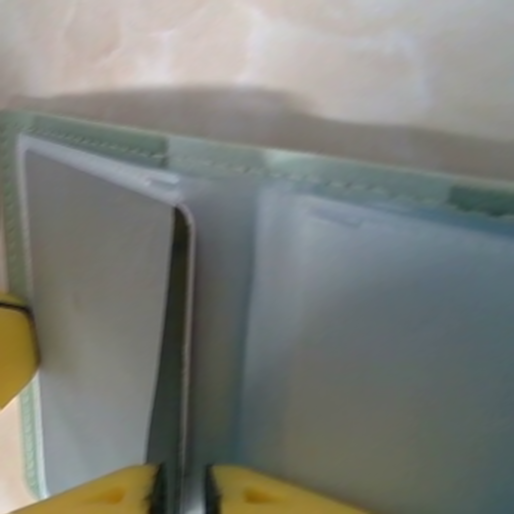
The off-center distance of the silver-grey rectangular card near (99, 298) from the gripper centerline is 17 mm left.
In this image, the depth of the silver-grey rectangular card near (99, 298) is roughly 118 mm.
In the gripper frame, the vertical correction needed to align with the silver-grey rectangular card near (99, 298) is 17 mm up.
